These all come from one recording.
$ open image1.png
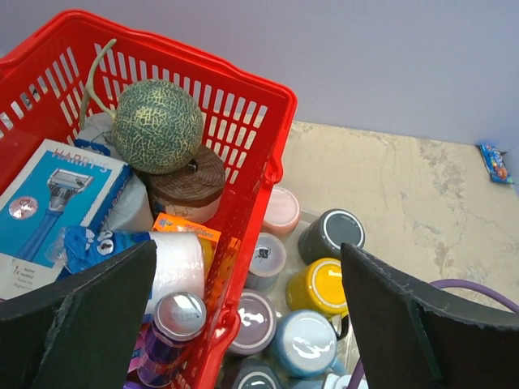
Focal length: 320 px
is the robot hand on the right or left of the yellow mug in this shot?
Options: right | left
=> left
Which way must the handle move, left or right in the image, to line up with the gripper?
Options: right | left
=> right
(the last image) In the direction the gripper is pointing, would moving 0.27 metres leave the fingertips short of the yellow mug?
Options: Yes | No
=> No
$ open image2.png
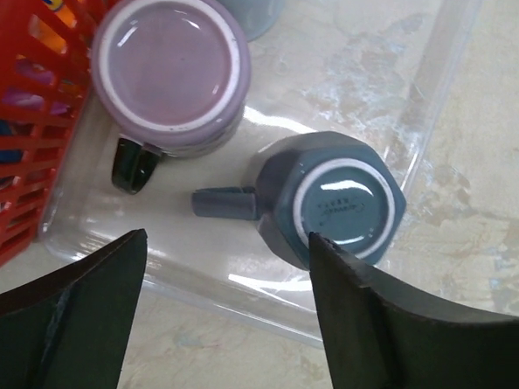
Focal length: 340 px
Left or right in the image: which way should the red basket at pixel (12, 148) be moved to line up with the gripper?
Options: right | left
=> right
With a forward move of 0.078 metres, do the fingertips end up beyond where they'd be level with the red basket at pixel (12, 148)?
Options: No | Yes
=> Yes
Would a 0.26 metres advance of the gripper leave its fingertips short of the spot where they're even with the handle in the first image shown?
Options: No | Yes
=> No
